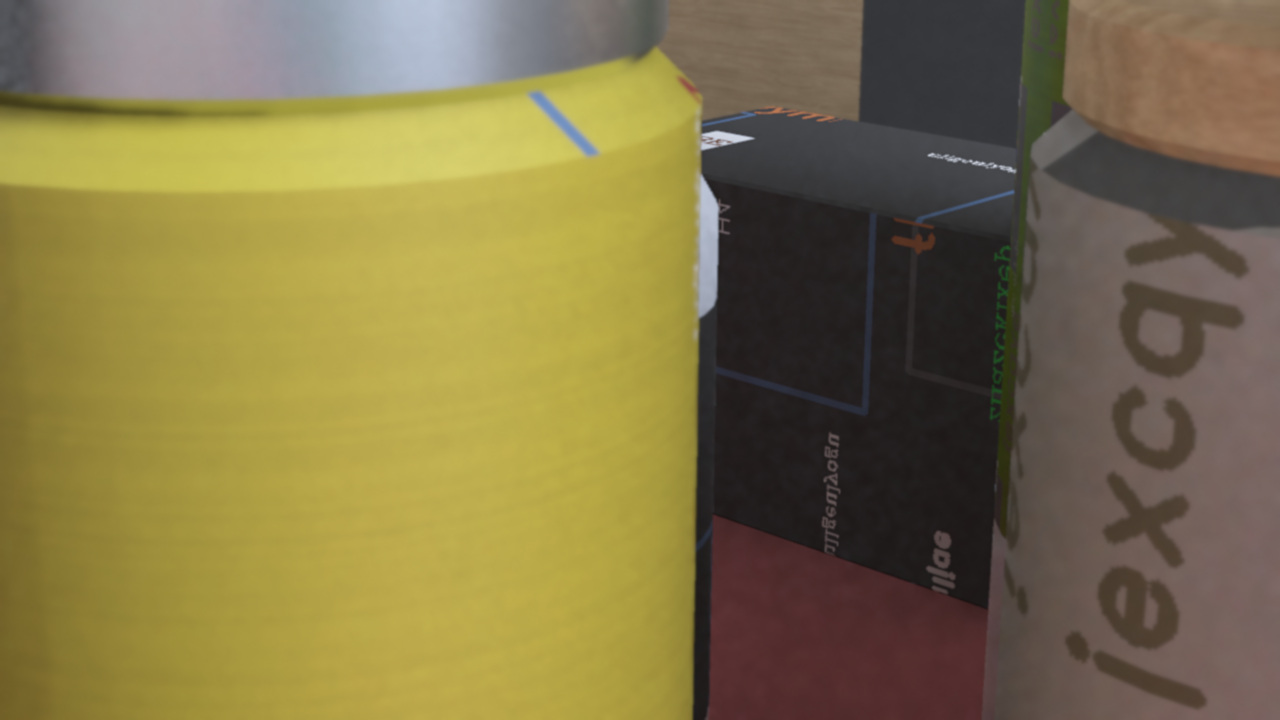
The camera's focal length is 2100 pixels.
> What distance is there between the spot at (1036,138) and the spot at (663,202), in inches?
~5 inches
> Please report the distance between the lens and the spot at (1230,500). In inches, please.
~9 inches
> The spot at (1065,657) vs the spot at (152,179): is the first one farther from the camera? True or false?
true
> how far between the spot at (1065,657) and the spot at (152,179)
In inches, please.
~5 inches
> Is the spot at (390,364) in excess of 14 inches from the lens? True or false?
false
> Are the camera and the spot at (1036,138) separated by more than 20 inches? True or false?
false
